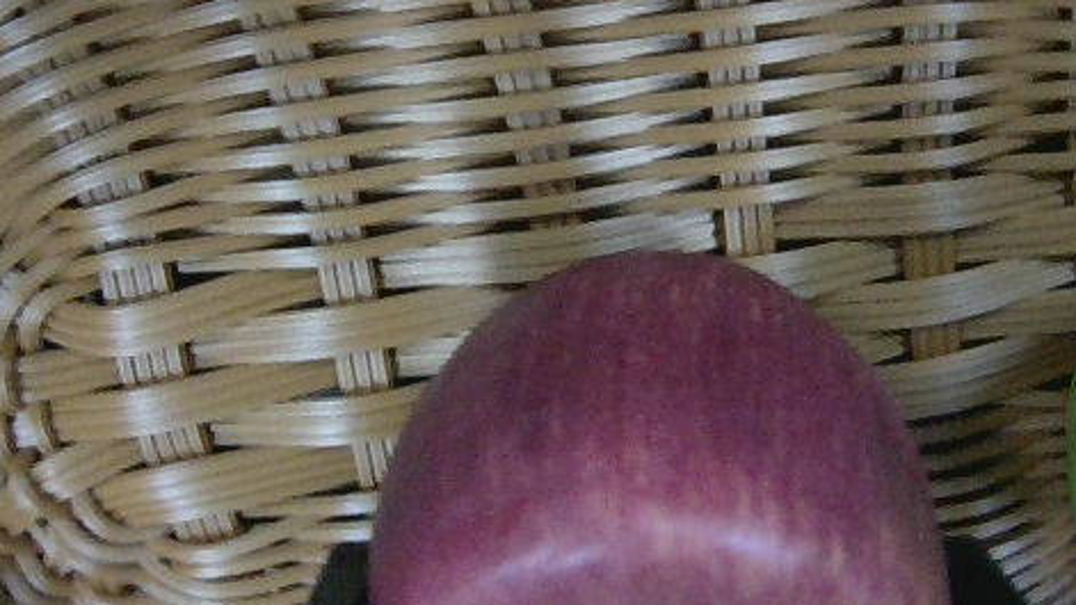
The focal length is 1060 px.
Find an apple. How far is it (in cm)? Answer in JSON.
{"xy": [654, 530], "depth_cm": 11.7}
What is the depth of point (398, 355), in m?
0.177
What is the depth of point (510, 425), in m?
0.127
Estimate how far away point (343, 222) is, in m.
0.167
